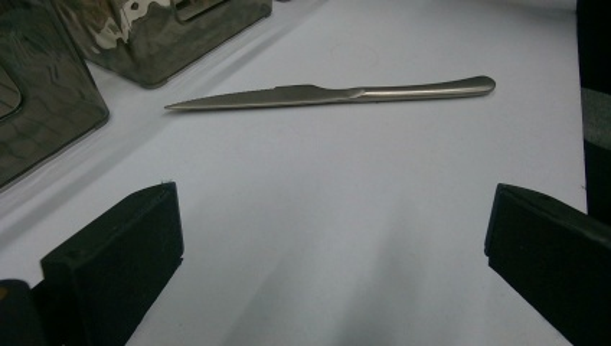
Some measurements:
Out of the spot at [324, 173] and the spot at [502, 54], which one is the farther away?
spot at [502, 54]
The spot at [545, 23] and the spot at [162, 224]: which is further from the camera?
spot at [545, 23]
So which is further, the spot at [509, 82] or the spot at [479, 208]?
spot at [509, 82]
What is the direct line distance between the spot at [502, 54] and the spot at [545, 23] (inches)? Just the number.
3.8
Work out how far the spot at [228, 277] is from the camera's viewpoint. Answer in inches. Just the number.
5.4
